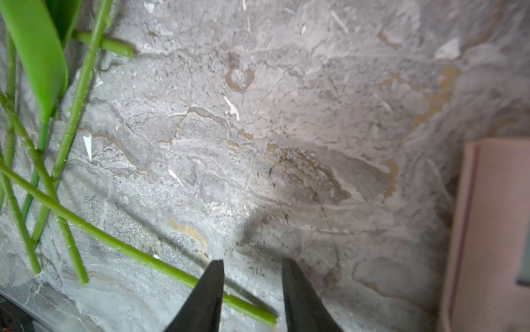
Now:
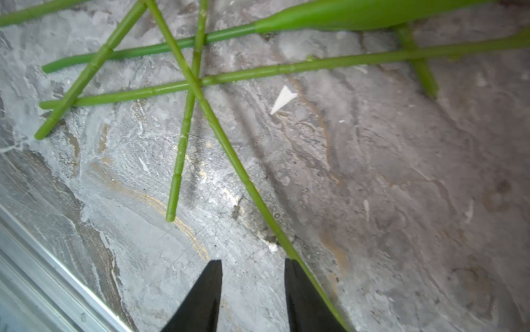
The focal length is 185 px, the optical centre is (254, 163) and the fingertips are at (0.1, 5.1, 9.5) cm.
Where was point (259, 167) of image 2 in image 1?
[110, 203]
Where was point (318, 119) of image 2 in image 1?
[108, 139]
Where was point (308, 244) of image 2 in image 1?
[169, 238]
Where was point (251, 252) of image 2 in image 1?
[150, 272]
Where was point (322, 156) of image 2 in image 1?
[127, 162]
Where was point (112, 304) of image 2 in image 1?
out of view
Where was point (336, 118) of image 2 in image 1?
[113, 128]
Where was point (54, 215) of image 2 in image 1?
[71, 319]
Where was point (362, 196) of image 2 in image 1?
[164, 169]
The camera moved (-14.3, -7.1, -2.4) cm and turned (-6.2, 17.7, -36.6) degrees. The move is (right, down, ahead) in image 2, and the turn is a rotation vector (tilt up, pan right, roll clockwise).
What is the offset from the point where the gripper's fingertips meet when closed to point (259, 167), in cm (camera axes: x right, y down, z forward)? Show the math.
Same point in image 1: (110, 203)
Lens distortion: small
Corrected for the turn = (110, 203) rotated by (6.2, -17.7, 36.6) degrees = (-1, 41)
Parallax in x = -1 - 259 = -260 px
Pixels from centre = -1 - 254 = -255 px
Depth = (focal length × move right - pixels from centre × move ahead) / parallax = (185 × (-14.3) - (-255) × (-2.4)) / (-260) = (-2645.5 - 612) / (-260) = -3257.5 / (-260) = 12.5 cm
Right of the camera = (x - centre x) × depth / focal length = (259 - 254) × 12.5 / 185 = 0.3 cm
Down from the camera = (y - centre y) × depth / focal length = (167 - 163) × 12.5 / 185 = 0.3 cm
Offset = (right, down, depth) - fingertips = (0.3, 0.3, 12.5) - (0.1, 5.1, 9.5) = (0.2, -4.8, 3.0) cm
Between the fingers? no
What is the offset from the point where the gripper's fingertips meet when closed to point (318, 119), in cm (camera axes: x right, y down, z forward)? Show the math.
Same point in image 1: (108, 139)
Lens distortion: small
Corrected for the turn = (108, 139) rotated by (6.2, -17.7, 36.6) degrees = (50, -35)
Parallax in x = 50 - 318 = -268 px
Pixels from centre = 50 - 254 = -204 px
Depth = (focal length × move right - pixels from centre × move ahead) / parallax = (185 × (-14.3) - (-204) × (-2.4)) / (-268) = (-2645.5 - 489.6) / (-268) = -3135.1 / (-268) = 11.7 cm
Right of the camera ≈ 4.1 cm
Down from the camera ≈ -2.6 cm
Offset = (right, down, depth) - fingertips = (4.1, -2.6, 11.7) - (0.1, 5.1, 9.5) = (4.0, -7.7, 2.2) cm
Between the fingers? no
